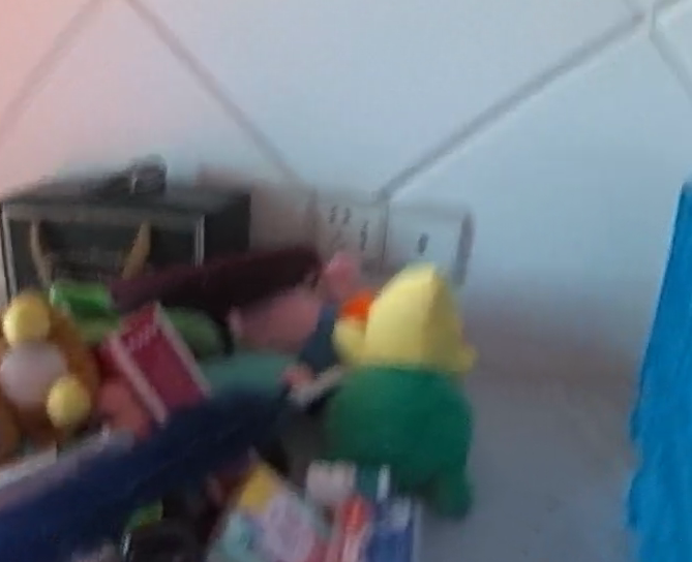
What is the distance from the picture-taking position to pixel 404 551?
37.2 cm

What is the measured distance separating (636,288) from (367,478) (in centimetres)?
40.4

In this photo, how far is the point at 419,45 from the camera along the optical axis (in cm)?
64.3

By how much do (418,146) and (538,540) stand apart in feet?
1.368

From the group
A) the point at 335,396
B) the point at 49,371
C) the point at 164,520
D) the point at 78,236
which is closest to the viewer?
the point at 164,520

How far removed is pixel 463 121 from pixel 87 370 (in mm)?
450

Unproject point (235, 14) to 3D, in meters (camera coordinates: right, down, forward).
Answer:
(-0.120, -0.305, 0.671)

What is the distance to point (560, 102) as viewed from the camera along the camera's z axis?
2.057 ft

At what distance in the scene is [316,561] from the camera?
373 mm

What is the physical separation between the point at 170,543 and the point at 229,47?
547mm

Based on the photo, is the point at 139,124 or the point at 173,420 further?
the point at 139,124

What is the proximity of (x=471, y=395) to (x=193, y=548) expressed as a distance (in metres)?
0.418

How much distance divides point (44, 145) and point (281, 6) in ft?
1.179

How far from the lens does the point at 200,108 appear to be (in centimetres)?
71.4

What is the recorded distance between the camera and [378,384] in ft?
1.597

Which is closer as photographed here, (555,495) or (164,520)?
(164,520)

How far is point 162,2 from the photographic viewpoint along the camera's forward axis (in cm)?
68.1

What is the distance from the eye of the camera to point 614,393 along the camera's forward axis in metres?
0.707

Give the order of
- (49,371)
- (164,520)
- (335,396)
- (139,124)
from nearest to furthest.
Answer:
(164,520), (49,371), (335,396), (139,124)

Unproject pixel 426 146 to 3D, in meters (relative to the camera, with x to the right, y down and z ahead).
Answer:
(0.085, -0.147, 0.675)

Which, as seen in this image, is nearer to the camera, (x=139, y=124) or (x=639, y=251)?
(x=639, y=251)

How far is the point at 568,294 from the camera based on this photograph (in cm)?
68.8

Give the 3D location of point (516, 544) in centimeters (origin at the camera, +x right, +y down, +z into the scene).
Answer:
(13.8, 20.5, 46.3)
